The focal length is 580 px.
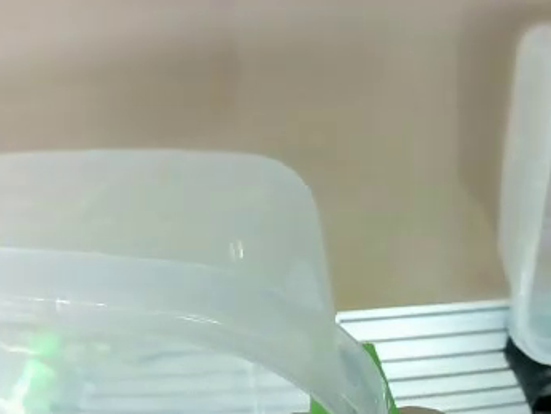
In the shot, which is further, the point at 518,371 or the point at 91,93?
the point at 518,371

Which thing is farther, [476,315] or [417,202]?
[476,315]

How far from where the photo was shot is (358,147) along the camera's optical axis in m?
0.362

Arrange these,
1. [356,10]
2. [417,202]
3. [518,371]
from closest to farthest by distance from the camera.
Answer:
[356,10]
[417,202]
[518,371]

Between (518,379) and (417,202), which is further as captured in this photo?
(518,379)

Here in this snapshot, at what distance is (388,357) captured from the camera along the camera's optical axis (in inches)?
24.03

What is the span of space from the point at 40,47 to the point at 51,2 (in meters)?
0.029

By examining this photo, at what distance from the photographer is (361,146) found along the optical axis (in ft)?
1.188

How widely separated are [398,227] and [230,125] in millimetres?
131

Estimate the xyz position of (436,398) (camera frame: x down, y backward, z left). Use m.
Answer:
(0.226, -0.639, -0.188)

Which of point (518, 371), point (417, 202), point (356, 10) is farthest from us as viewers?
point (518, 371)

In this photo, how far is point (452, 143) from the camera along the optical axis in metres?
0.359

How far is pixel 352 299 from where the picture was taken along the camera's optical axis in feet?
1.347

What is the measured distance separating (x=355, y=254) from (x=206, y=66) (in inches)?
6.34

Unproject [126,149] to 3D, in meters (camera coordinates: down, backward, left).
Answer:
(-0.038, -0.366, 0.096)

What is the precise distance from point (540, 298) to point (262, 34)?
27.1 centimetres

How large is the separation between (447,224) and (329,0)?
16.9 cm

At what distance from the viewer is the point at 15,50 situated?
1.111ft

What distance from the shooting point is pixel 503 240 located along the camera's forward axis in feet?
1.223

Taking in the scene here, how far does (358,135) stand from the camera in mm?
359

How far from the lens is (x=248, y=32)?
33.3cm

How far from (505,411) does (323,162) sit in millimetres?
466

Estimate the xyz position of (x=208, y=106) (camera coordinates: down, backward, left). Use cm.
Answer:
(-6.2, -35.3, 4.2)
